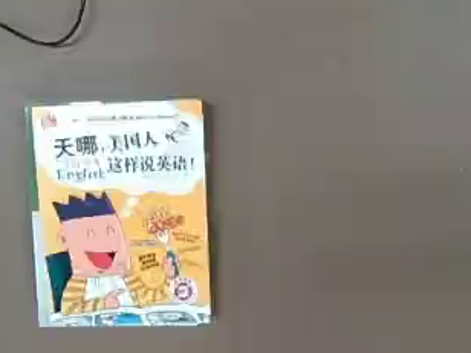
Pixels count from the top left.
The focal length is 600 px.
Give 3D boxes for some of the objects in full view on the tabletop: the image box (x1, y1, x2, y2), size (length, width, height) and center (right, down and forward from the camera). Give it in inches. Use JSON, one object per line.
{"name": "yellow book", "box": [26, 99, 213, 327], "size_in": [9.3, 7.4, 1.2], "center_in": [-4.8, 1.6, 24.7]}

